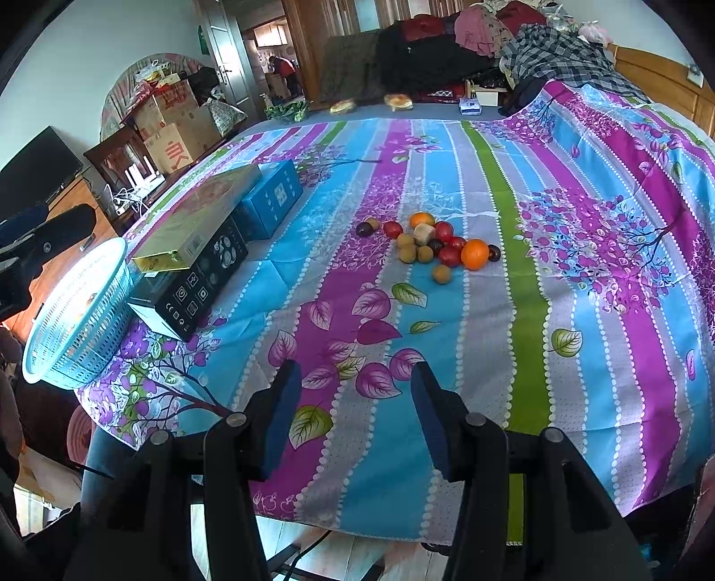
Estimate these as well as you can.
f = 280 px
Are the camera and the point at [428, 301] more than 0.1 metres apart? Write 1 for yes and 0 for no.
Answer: 1
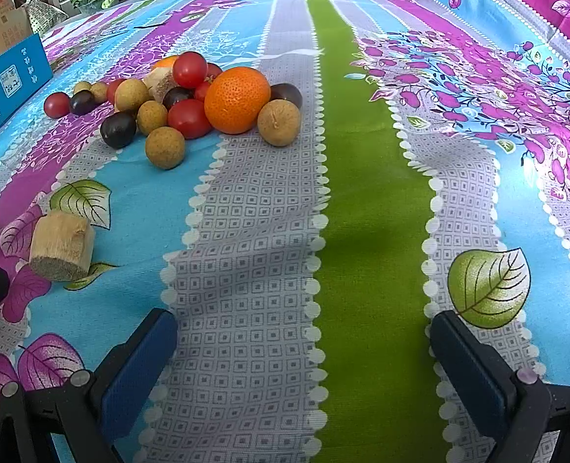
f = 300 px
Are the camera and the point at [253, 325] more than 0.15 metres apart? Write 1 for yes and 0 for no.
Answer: 0
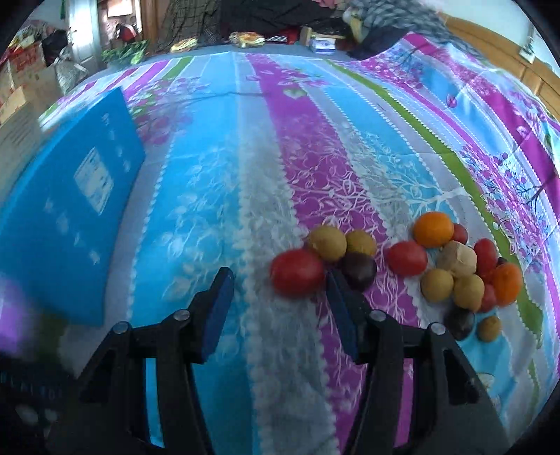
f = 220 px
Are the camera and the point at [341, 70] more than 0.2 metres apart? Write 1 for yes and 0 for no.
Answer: 1
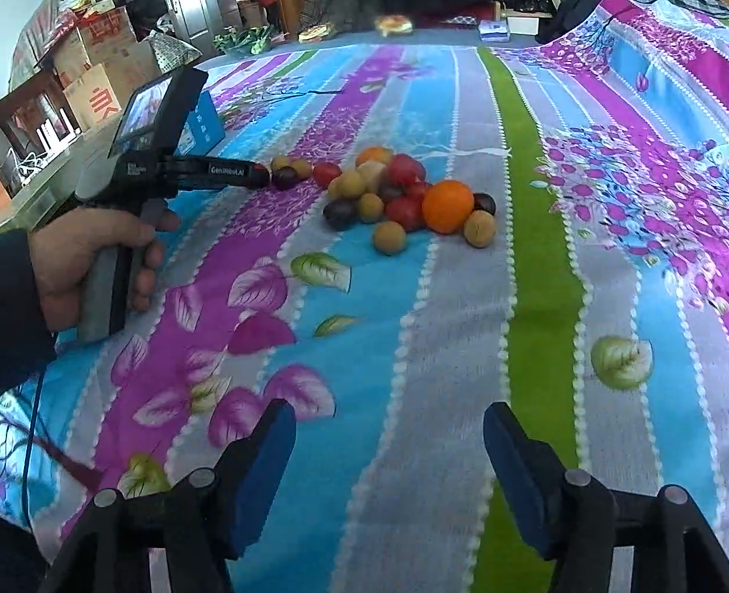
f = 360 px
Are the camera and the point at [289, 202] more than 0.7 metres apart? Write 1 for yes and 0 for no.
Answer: 0
